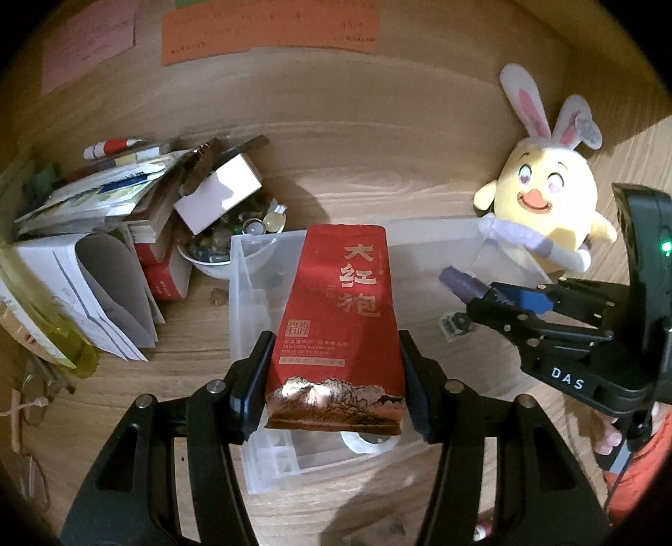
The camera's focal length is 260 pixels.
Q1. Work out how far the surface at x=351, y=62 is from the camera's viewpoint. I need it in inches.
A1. About 7.5 in.

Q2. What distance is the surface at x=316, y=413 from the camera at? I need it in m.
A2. About 0.086 m.

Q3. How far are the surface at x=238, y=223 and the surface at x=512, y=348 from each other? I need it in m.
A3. About 0.293 m.

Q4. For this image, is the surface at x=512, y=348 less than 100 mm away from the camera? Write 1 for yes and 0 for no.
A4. 0

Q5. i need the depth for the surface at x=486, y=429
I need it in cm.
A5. About 6.3 cm.

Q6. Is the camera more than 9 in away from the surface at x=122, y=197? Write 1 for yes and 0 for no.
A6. 0

